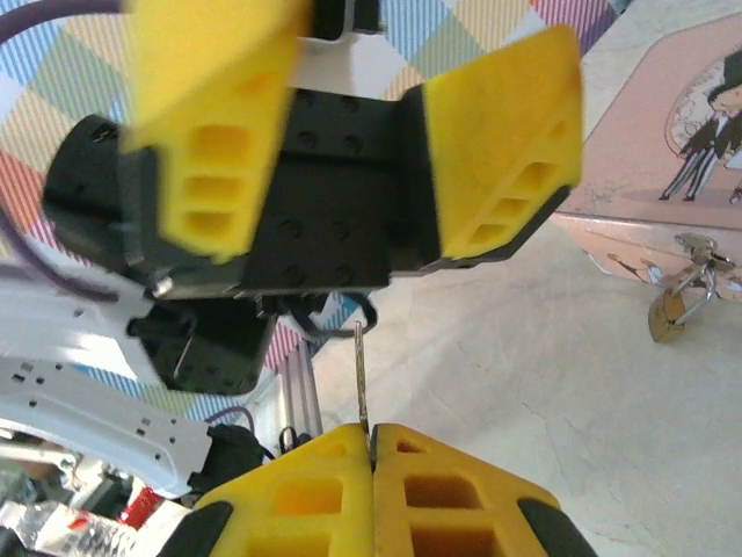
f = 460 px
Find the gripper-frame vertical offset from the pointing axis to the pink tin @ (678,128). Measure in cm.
Up by 3.1cm.
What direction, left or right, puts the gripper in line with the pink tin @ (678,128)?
Right.
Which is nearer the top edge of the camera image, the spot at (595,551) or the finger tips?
The finger tips.
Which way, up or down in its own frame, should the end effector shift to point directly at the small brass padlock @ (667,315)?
Down.
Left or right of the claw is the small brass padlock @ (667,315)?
Right.
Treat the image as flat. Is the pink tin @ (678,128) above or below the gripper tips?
Above.
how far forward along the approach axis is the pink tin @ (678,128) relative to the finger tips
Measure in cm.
About 24.4cm.
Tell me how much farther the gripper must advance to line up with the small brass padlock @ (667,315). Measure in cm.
About 19.2cm.
